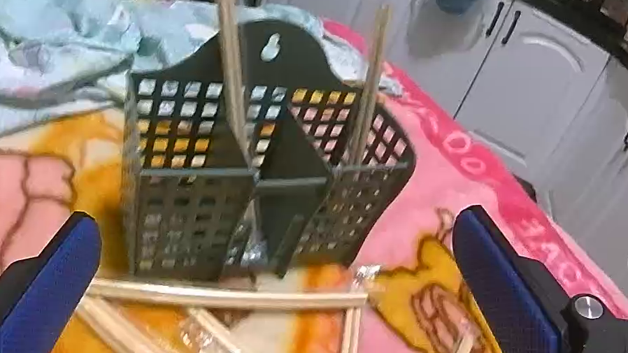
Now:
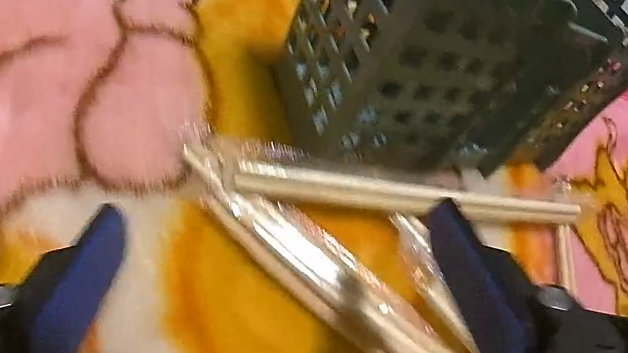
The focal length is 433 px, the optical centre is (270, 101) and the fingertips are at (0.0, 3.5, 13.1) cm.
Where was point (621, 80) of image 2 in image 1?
[384, 194]
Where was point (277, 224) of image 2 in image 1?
[110, 314]
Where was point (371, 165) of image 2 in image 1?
[173, 277]
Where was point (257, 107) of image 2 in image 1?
[106, 245]
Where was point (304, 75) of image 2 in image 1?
[126, 225]
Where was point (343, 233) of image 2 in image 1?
[150, 319]
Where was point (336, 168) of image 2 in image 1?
[145, 281]
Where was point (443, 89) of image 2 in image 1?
[190, 232]
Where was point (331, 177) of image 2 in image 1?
[146, 286]
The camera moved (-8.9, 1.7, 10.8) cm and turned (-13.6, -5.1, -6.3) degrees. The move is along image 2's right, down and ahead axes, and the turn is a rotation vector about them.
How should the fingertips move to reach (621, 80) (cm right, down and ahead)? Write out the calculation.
Same point in image 1: (384, 194)
Lens distortion: too large to triangulate
Estimated depth ≈ 16.9 cm
Right of the camera ≈ 18.1 cm
Down from the camera ≈ -1.1 cm
Offset = (right, down, depth) − fingertips = (18.1, -1.1, 16.9) − (0.0, 3.5, 13.1) = (18.1, -4.6, 3.8) cm
Between the fingers? no
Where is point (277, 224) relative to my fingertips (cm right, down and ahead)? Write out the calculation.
Same point in image 1: (110, 314)
Lens distortion: too large to triangulate
Estimated depth ≈ 14.6 cm
Right of the camera ≈ 0.2 cm
Down from the camera ≈ 4.3 cm
Offset = (right, down, depth) − fingertips = (0.2, 4.3, 14.6) − (0.0, 3.5, 13.1) = (0.2, 0.8, 1.5) cm
Between the fingers? maybe
